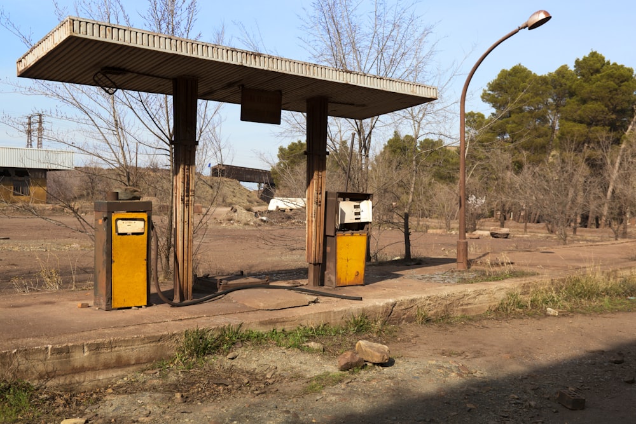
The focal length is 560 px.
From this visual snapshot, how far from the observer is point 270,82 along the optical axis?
26.9 ft

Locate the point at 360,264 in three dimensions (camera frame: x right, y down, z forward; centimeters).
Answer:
(70, 87, 924)

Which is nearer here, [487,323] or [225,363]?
[225,363]

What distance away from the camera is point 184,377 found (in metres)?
5.44

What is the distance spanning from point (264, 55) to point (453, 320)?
15.9 feet

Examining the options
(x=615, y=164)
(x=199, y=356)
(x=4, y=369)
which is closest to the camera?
(x=4, y=369)

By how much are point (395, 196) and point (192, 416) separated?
423 inches

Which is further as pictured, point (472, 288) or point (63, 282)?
point (63, 282)

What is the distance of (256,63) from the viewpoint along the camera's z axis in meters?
7.25

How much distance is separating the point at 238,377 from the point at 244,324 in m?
0.86

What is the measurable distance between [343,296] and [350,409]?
121 inches

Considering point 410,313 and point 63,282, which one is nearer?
point 410,313

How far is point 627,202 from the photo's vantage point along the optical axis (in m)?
25.8

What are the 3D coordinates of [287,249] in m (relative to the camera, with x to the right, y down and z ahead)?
(-1.09, 1.33, 19.67)

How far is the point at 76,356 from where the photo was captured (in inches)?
201

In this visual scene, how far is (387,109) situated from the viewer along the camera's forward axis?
10297mm

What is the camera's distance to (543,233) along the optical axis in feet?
102

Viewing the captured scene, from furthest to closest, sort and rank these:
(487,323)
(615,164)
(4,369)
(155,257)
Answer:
(615,164)
(487,323)
(155,257)
(4,369)

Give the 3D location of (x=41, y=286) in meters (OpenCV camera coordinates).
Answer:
(-5.32, 1.43, 10.70)

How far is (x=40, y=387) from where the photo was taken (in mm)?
4848

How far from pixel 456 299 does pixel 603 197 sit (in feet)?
81.2

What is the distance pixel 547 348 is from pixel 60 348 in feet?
18.9

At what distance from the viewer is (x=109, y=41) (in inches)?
236
